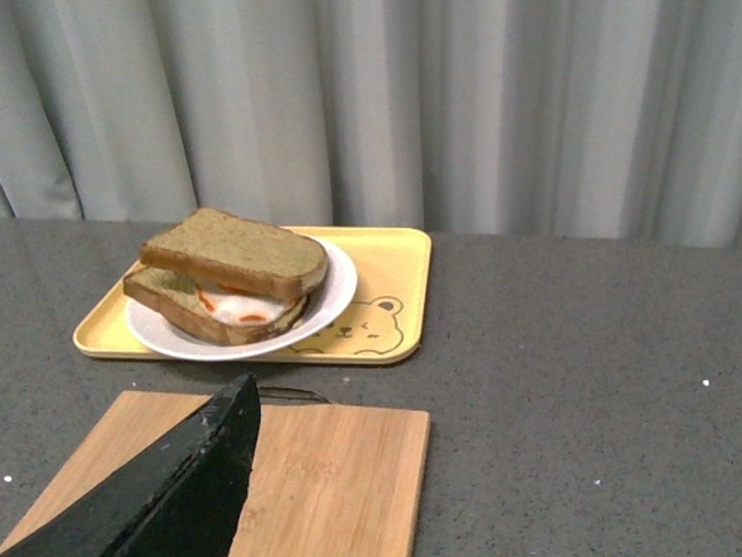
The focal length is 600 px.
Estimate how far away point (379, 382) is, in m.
0.494
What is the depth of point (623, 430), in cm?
44.6
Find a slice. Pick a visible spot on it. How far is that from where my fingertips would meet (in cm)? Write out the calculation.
Where the fingertips would meet: at (491, 390), depth ≈ 10.0 cm
Slice: at (251, 255), depth ≈ 51.4 cm
Ahead = object depth − fingertip depth = 51.4 − 10.0 = 41.4 cm
Right of the fingertips ≈ -17.3 cm
Down from the fingertips ≈ -2.2 cm
Straight-line distance = √(ahead² + right² + down²) = √(41.4² + (-17.3)² + (-2.2)²) = 44.9 cm
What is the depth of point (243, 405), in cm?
9.2
